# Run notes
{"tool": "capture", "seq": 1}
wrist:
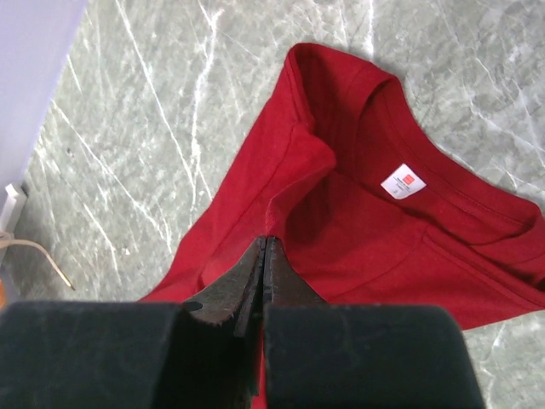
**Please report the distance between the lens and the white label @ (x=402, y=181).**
Approx. 27 cm

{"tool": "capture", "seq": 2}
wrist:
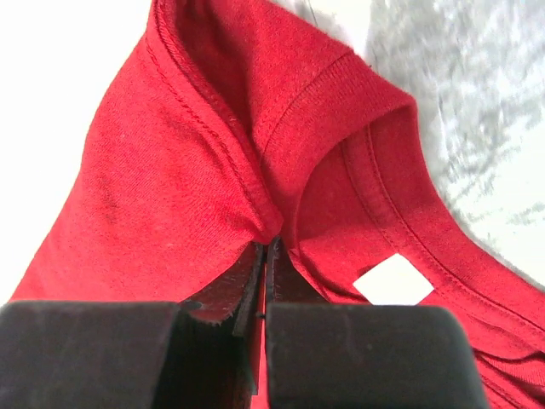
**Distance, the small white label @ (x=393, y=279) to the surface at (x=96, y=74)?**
Approx. 15 cm

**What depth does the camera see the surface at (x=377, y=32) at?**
Approx. 10 cm

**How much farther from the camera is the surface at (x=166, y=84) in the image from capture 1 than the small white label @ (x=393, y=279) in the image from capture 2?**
26 cm

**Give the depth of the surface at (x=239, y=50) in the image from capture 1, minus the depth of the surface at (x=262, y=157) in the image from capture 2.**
22 cm

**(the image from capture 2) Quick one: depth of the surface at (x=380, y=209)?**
Approx. 13 cm

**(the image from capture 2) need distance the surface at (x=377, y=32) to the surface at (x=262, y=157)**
Approx. 6 cm

